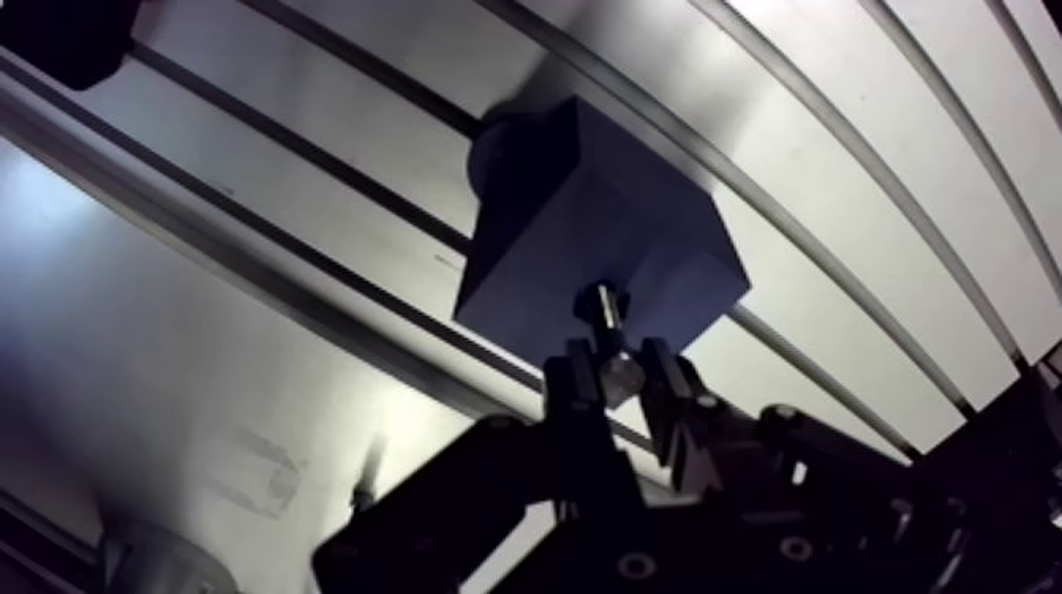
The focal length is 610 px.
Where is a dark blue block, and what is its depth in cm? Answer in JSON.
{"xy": [595, 215], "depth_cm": 18.2}
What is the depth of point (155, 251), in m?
0.275
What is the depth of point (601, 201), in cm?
18.0
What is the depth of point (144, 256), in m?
0.277
